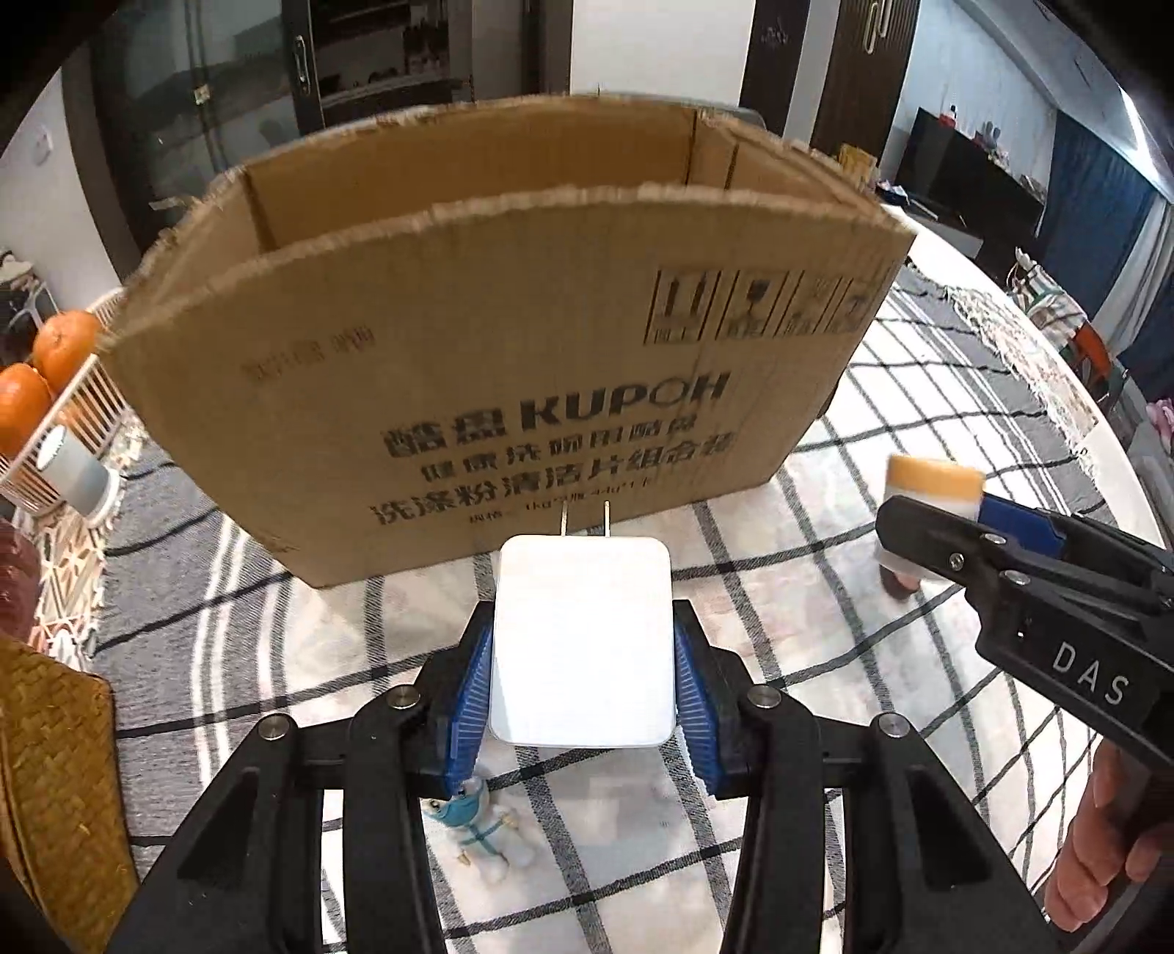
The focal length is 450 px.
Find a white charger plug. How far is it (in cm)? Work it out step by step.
Position in the image: (583, 638)
Edges: (494, 630), (673, 634)
Size in the image = sqrt((673 - 494)**2 + (634 - 630)**2) = 179 px
True size ~ 4.3 cm
Distance = focal length * true size / size in the image = 450 * 4.3 / 179 = 10.8 cm
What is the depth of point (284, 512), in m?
0.122
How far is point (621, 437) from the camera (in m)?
0.142
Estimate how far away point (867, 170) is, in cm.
161.5
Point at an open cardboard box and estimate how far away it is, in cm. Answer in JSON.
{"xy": [477, 381], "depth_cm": 10.4}
